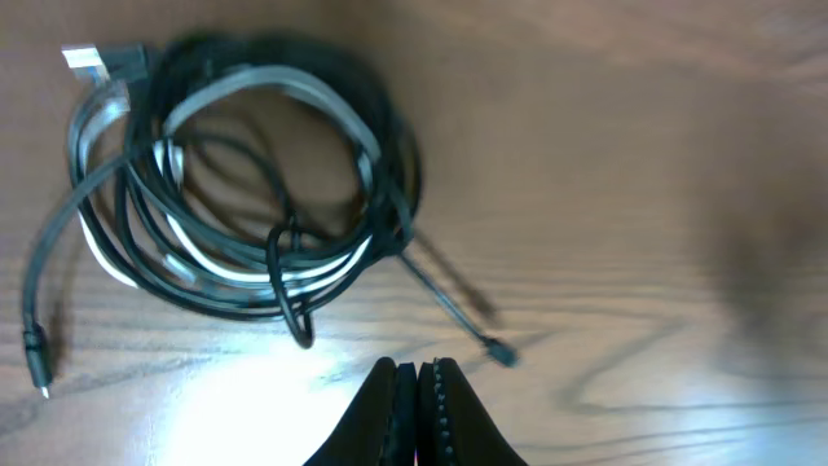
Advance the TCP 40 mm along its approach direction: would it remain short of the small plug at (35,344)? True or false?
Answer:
True
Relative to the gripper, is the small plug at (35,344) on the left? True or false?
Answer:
True
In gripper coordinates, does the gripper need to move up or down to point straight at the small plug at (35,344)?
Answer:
Down
